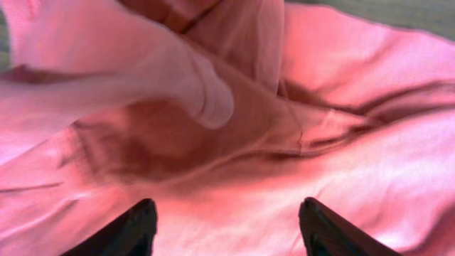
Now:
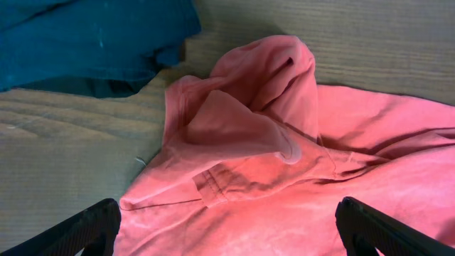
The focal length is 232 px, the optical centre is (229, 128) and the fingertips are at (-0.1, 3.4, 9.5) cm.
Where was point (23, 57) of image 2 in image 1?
out of view
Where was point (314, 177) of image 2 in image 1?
[265, 150]
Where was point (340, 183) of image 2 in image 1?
[309, 159]
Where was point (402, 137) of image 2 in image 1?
[404, 91]
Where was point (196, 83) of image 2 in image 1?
out of view
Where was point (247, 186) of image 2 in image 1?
[145, 163]
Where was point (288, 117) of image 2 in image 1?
[229, 48]
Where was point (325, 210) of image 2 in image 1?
[284, 198]
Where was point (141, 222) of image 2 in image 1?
out of view
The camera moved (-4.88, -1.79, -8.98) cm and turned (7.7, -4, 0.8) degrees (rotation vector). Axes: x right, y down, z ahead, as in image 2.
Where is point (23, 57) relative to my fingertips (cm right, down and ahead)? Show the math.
In image 1: out of view, so can't triangulate
Estimated depth ~ 15.0 cm
Right of the camera ~ -13.5 cm
Down from the camera ~ -4.7 cm
From the fingertips = (right, down, depth) - fingertips = (-13.5, -4.7, 15.0) - (-0.1, 3.4, 9.5) = (-13.4, -8.1, 5.5) cm
Would the fingertips close on that exact spot? no
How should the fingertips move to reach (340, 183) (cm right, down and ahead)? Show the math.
In image 1: (309, 159)
Lens distortion: small
With the camera's turn undone = (309, 159) rotated by (-7.7, 4, -0.8) degrees = (331, 192)
Disparity in x = 331 - 340 = -9 px, too small to triangulate
Estimated depth ~ 22.8 cm
Right of the camera ~ 11.1 cm
Down from the camera ~ 5.5 cm
From the fingertips = (right, down, depth) - fingertips = (11.1, 5.5, 22.8) - (-0.1, 3.4, 9.5) = (11.2, 2.1, 13.3) cm
Would the fingertips close on that exact spot? no
